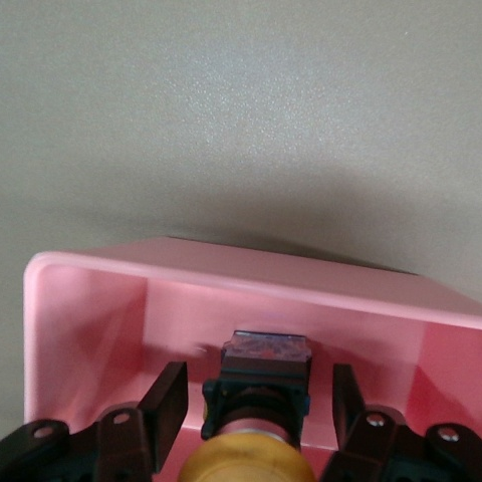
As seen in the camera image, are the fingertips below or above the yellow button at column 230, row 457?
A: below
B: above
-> B
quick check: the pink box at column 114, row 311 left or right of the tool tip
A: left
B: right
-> A
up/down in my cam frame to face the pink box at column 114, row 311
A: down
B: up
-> B
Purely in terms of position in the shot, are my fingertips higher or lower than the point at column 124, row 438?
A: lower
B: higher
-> B
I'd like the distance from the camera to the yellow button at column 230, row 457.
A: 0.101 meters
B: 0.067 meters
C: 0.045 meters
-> A
